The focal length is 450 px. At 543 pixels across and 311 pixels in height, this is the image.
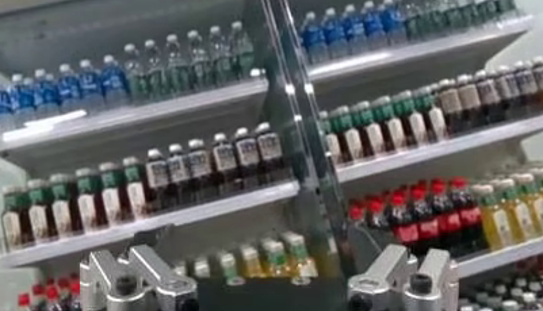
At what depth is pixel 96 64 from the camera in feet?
4.66

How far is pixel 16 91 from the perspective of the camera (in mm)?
1306

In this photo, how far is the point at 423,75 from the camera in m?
1.73

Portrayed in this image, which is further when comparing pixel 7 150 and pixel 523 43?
pixel 523 43

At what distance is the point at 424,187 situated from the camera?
1.52 m

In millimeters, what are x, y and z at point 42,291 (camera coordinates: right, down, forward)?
(-693, 411, 1314)

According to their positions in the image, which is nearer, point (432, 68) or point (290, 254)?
point (290, 254)

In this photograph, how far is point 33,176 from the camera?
1416mm

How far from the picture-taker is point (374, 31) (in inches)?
59.87

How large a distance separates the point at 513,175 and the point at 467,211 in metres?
0.31

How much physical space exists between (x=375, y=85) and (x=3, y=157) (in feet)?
4.25

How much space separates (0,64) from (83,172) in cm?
53.2

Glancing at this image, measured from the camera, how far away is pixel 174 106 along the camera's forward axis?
1.37 m

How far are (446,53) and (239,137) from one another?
2.578ft

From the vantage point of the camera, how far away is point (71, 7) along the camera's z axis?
51.59 inches

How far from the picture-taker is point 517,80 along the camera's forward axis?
1554 millimetres

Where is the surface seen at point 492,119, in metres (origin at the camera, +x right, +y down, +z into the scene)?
(0.730, -0.122, 1.547)

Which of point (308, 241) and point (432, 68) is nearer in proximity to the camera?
point (308, 241)

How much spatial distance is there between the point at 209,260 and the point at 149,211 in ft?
0.82

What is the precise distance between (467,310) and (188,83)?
1.07 meters

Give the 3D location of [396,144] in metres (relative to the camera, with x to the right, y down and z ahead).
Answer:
(0.390, -0.039, 1.454)
